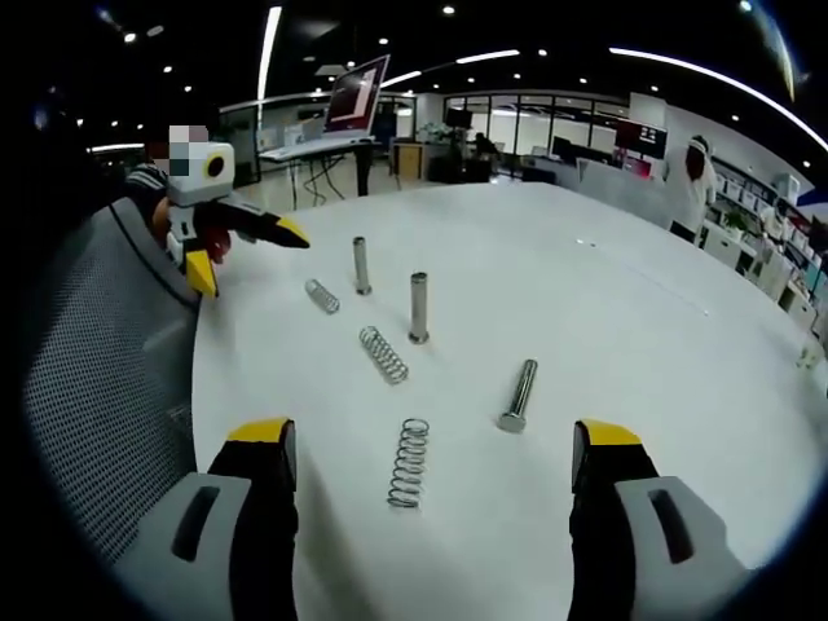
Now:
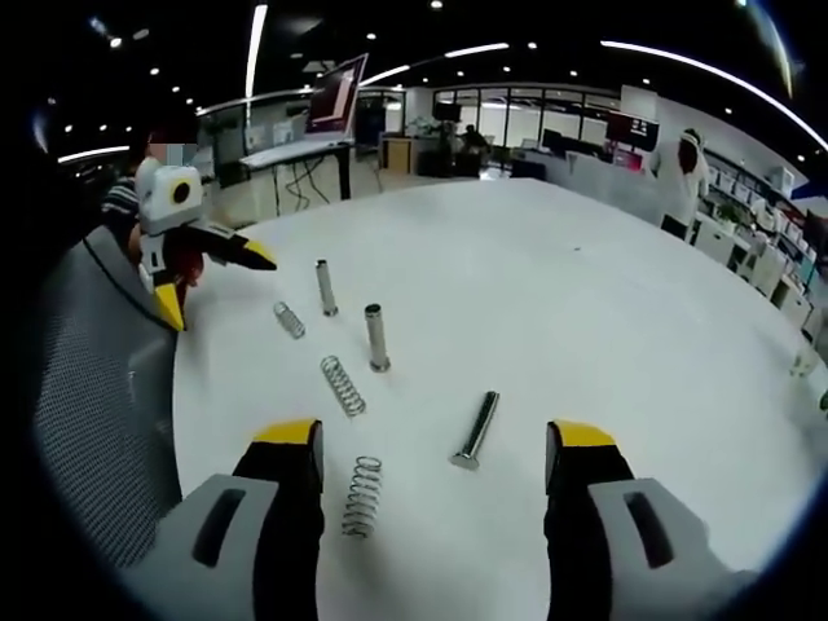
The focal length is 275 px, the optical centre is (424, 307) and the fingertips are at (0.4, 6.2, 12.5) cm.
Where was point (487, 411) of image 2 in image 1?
[527, 377]
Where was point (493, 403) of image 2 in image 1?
[532, 370]
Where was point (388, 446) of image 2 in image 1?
[433, 410]
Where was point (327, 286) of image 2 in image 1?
[363, 264]
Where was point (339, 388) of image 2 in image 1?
[380, 358]
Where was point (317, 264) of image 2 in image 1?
[354, 241]
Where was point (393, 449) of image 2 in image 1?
[438, 413]
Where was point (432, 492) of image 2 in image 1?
[480, 453]
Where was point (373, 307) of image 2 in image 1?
[419, 274]
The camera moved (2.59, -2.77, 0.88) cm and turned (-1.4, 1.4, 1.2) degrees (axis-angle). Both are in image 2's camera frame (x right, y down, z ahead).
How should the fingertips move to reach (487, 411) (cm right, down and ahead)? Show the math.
In image 1: (527, 377)
Lens distortion: small
Corrected for the turn = (527, 377) rotated by (1.4, -1.4, -1.2) degrees = (520, 367)
Parallax in y = 367 − 411 = -44 px
Pixels from centre = 367 − 307 = 60 px
Depth = (focal length × move down − pixels from centre × move ahead) ÷ parallax = (275 × (-2.77) − 60 × 0.88) ÷ (-44) = (-761.75 − 52.8) ÷ (-44) = -814.55 ÷ (-44) = 18.5 cm
Right of the camera ≈ 4.6 cm
Down from the camera ≈ 7.5 cm
Offset = (right, down, depth) − fingertips = (4.6, 7.5, 18.5) − (0.4, 6.2, 12.5) = (4.2, 1.3, 6.0) cm
Would the fingertips close on that exact spot? no
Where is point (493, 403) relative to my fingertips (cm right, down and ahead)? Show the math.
In image 1: (532, 370)
Lens distortion: small
Corrected for the turn = (532, 370) rotated by (1.4, -1.4, -1.2) degrees = (525, 360)
Parallax in y = 360 − 403 = -43 px
Pixels from centre = 360 − 307 = 53 px
Depth = (focal length × move down − pixels from centre × move ahead) ÷ parallax = (275 × (-2.77) − 53 × 0.88) ÷ (-43) = (-761.75 − 46.64) ÷ (-43) = -808.39 ÷ (-43) = 18.8 cm
Right of the camera ≈ 5.1 cm
Down from the camera ≈ 7.0 cm
Offset = (right, down, depth) − fingertips = (5.1, 7.0, 18.8) − (0.4, 6.2, 12.5) = (4.7, 0.8, 6.3) cm
Would the fingertips close on that exact spot? no
